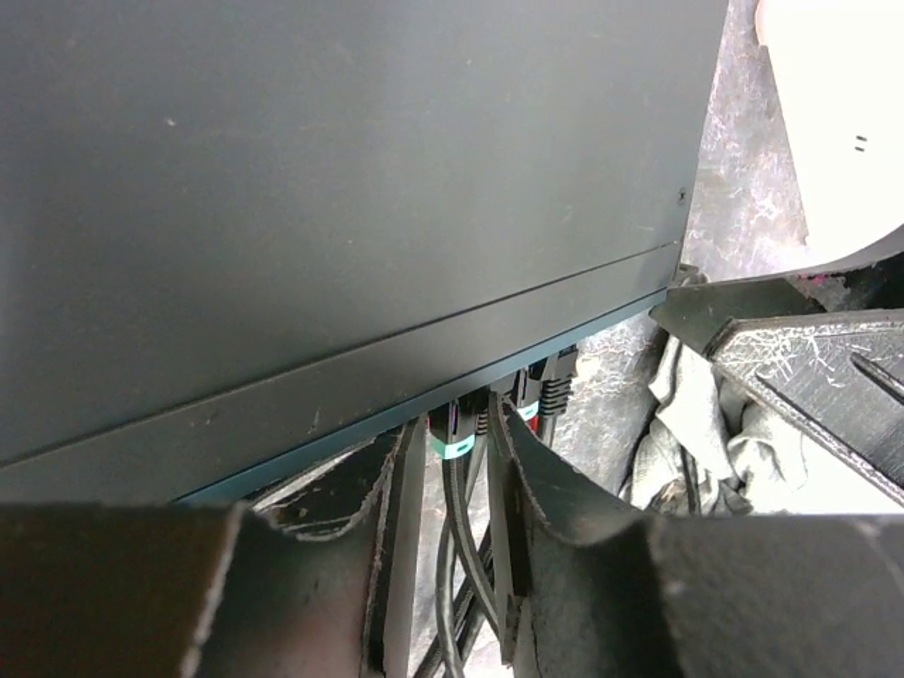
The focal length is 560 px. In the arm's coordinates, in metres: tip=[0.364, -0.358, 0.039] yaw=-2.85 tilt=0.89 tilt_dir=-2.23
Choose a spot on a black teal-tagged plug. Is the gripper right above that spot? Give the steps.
Black teal-tagged plug: at (455, 444)
Spot straight below the gripper: (453, 410)
Gap right in the image ≈ 0.001 m
Gap up in the image ≈ -0.011 m
Image right, in the arm's axes = (cos(yaw), sin(yaw)) = (cos(-2.85), sin(-2.85)) = (-0.958, -0.287)
Image up, in the arm's axes = (-sin(yaw), cos(yaw)) = (0.287, -0.958)
Move = gap right × image right + gap up × image up = 0.001 × (-0.958, -0.287) + (-0.011) × (0.287, -0.958) = (-0.004, 0.010) m
Target = tip + move = (0.364, -0.358) + (-0.004, 0.010) = (0.360, -0.348) m
Distance to move = √((-0.004)² + 0.010²) = 0.011 m
Lined up (within 0.02 m)? 0.011 < 0.02, so yes
